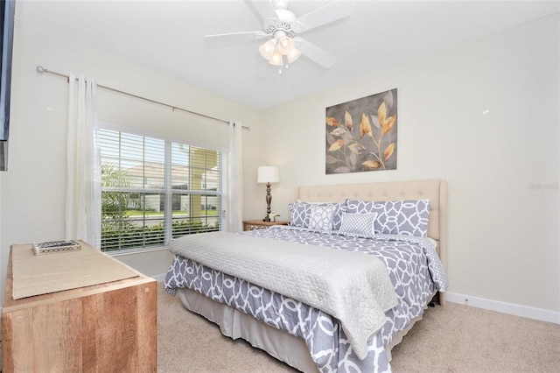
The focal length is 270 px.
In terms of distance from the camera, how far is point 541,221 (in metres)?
2.32

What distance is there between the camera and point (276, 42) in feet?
6.92

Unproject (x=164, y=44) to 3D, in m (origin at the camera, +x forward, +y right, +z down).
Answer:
(2.77, -1.20, -1.48)

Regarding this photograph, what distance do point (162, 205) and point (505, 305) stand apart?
384cm

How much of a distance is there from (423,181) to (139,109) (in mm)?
3384

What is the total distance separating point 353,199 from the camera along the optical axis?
3.37m

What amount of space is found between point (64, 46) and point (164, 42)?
977 millimetres

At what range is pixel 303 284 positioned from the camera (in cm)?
144

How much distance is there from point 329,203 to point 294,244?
1368mm

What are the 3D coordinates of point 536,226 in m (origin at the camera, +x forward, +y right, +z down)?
(2.33, 2.25, 0.35)

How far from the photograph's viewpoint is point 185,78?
11.6 ft

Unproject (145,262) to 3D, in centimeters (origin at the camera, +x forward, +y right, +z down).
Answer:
(328, -165, 93)

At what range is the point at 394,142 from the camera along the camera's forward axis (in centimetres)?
316

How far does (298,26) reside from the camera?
6.40 feet

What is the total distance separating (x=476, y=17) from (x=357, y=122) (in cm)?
149

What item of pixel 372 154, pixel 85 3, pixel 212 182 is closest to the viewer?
pixel 85 3

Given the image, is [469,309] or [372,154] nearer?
[469,309]

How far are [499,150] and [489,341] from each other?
5.49 ft

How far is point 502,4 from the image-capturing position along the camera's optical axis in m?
2.19

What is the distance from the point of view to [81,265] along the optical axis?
3.84 feet

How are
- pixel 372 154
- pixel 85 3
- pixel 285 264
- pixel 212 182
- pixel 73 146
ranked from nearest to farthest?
pixel 285 264 → pixel 85 3 → pixel 73 146 → pixel 372 154 → pixel 212 182

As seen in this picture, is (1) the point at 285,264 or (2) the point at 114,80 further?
(2) the point at 114,80

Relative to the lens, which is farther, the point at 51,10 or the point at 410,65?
the point at 410,65
